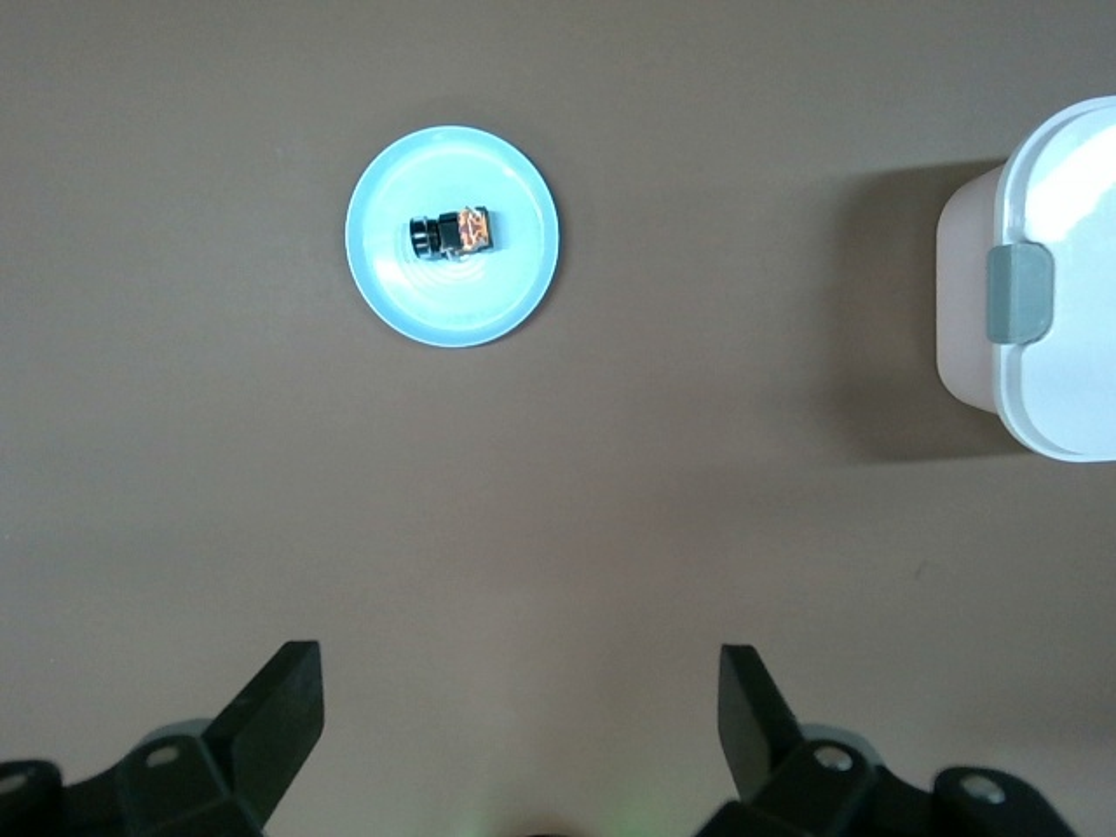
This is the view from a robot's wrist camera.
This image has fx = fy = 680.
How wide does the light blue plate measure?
185 mm.

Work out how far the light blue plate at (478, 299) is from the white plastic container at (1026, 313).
414 mm.

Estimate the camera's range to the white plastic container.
442 mm.

